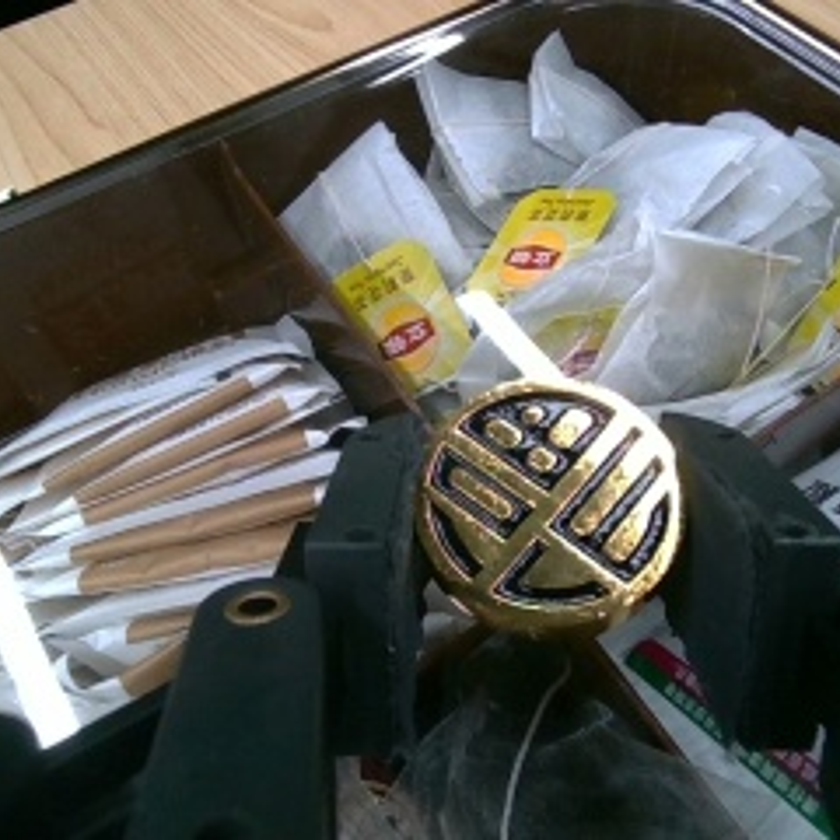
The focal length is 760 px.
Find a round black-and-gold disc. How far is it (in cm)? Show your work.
Location: (551, 509)
Edge pixels: (435, 431), (660, 580)
Size in the image = sqrt((660 - 435)^2 + (580 - 431)^2) = 270 px
Real size ≈ 3.1 cm
Depth = focal length * real size / size in the image = 760 * 3.1 / 270 = 8.7 cm
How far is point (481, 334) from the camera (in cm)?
14.5
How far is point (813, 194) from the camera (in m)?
0.159
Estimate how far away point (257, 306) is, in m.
0.188
